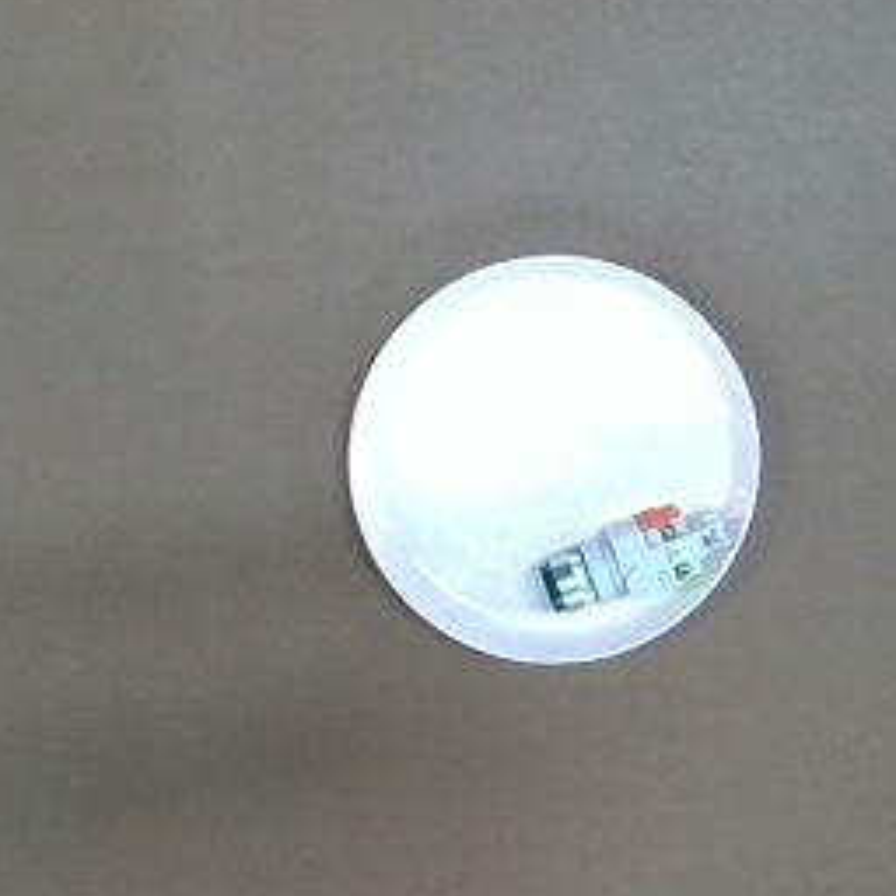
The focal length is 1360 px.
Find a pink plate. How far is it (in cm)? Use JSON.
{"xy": [498, 428], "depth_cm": 62.2}
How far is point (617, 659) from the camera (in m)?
0.638
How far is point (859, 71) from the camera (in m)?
0.600
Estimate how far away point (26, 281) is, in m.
0.618
